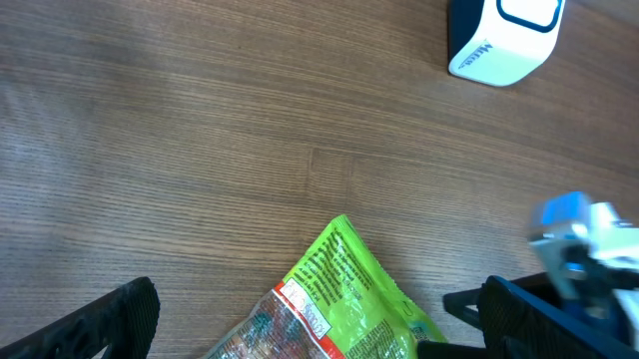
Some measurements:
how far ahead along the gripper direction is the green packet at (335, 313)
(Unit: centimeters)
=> 9.1
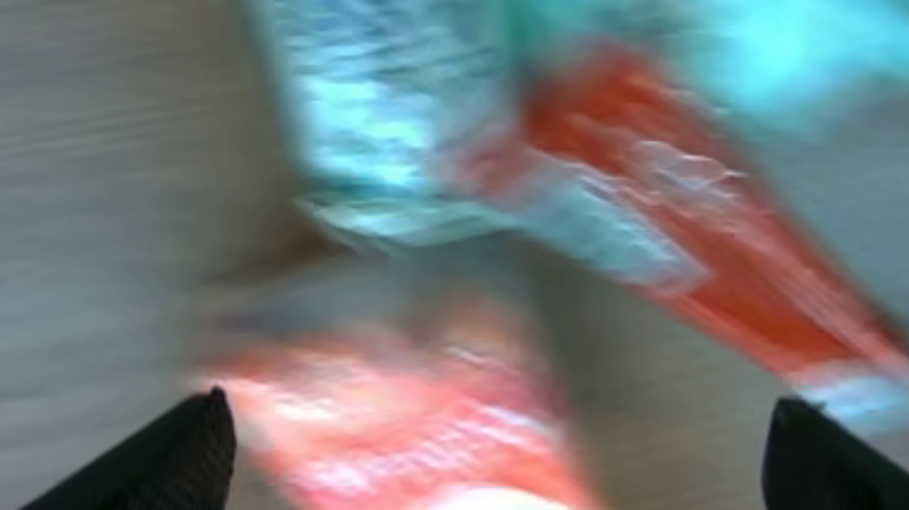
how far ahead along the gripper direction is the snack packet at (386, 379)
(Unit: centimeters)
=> 5.8
